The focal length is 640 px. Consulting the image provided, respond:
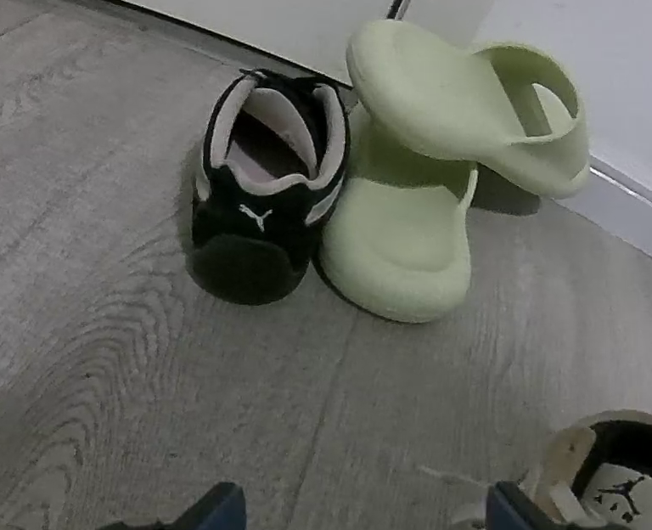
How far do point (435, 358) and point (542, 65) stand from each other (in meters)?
0.277

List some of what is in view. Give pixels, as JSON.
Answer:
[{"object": "tan sneaker", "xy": [604, 514]}]

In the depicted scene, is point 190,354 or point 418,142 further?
point 418,142

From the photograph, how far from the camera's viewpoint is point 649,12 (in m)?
0.512

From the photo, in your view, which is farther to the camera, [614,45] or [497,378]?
[614,45]

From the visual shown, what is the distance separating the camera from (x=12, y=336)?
1.012 ft

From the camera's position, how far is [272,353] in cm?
36.1

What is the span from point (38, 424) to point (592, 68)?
55.2 cm

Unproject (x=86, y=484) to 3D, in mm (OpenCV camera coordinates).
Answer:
(-109, 95, 263)

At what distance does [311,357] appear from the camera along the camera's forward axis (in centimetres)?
36.9

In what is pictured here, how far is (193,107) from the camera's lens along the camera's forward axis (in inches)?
21.35

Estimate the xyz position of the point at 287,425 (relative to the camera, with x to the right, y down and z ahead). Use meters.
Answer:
(-0.020, 0.083, 0.326)

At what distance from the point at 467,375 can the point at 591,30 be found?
36.4cm

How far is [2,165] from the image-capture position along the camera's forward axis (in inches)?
15.97

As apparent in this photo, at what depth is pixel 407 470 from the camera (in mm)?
329

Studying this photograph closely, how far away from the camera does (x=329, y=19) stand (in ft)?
2.005

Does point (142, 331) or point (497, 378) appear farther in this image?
point (497, 378)

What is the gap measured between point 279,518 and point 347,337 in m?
0.136
